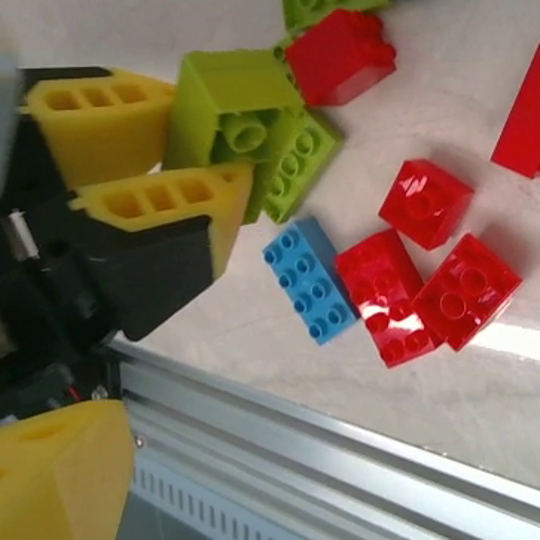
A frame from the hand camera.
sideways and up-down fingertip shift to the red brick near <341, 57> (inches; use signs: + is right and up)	0.0, 0.6
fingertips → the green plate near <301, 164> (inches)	9.3
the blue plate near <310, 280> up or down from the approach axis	down
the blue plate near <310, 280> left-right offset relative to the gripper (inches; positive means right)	-0.7
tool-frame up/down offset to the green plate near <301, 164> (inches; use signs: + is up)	-1.9
